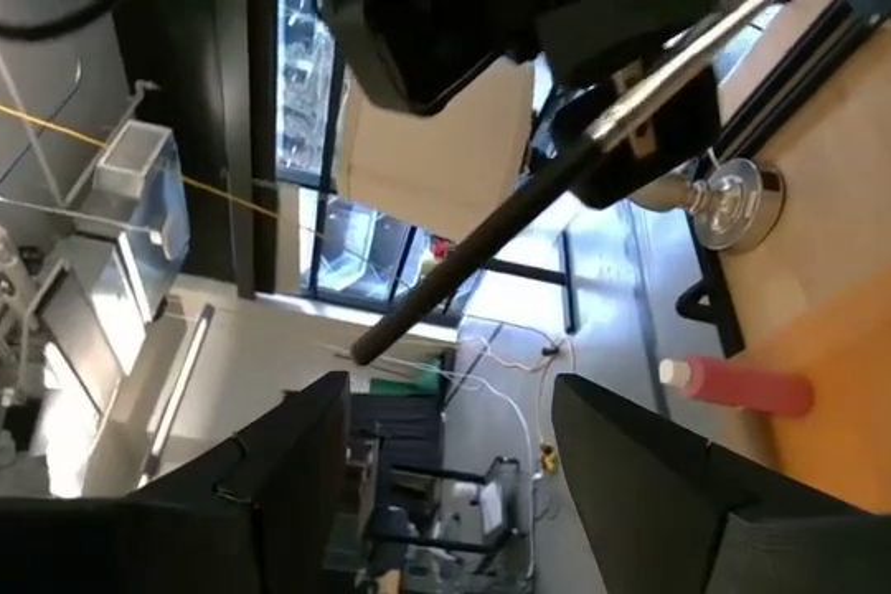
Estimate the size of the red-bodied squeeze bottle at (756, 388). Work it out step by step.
Real size ~ 17.1 cm
Opposite edges: (658, 369), (812, 400)
Size in the image = sqrt((812 - 658)**2 + (400 - 369)**2) = 157 px
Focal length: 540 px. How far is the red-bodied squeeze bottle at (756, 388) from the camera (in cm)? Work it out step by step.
Distance = focal length * real size / size in the image = 540 * 17.1 / 157 = 58.8 cm
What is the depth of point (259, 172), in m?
4.319
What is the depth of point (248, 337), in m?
5.135
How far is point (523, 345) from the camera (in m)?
3.803
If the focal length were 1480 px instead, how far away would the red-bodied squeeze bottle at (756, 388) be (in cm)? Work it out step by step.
Distance = focal length * real size / size in the image = 1480 * 17.1 / 157 = 161.2 cm
